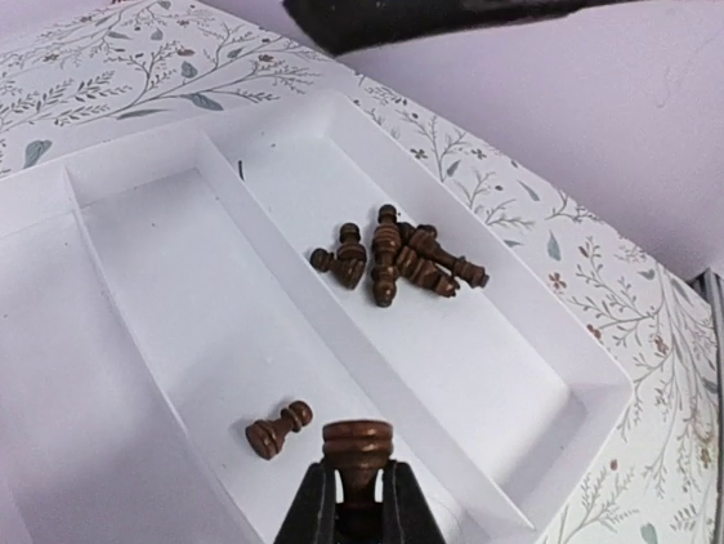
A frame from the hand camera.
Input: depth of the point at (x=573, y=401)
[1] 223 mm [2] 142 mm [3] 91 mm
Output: 1
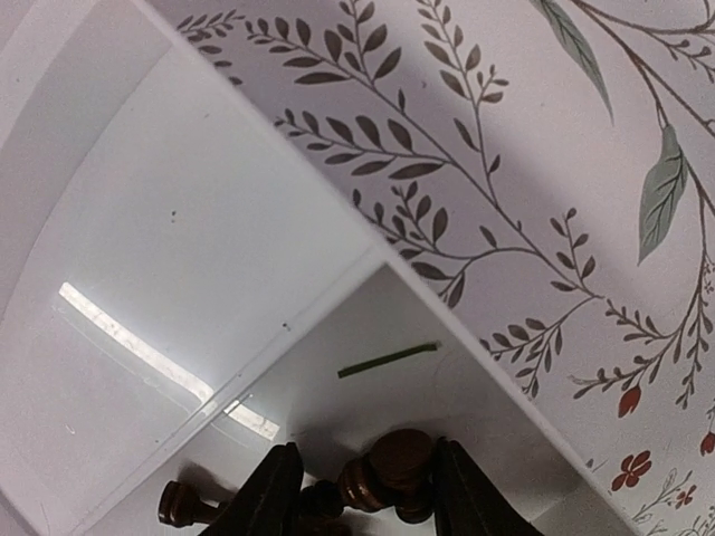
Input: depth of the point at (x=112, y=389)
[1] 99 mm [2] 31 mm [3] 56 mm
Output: 1
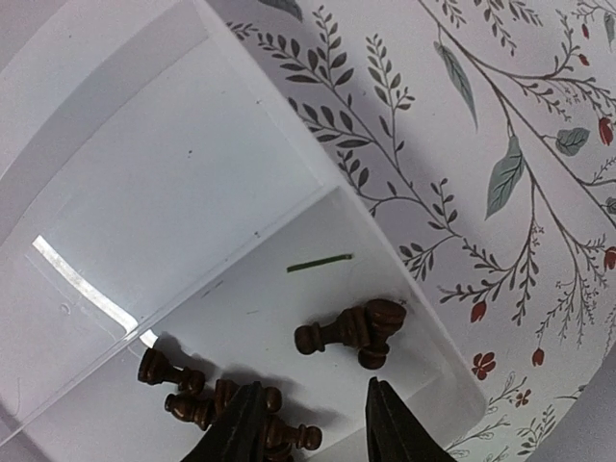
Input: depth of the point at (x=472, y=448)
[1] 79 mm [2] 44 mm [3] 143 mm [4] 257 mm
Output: 3
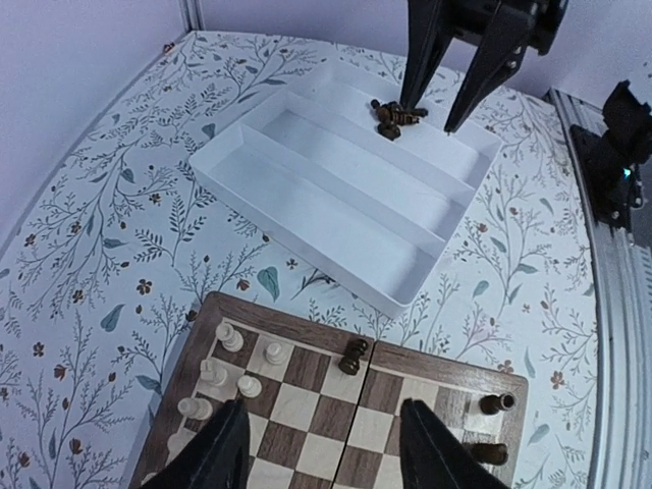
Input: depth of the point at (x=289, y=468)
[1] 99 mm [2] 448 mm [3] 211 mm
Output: 3
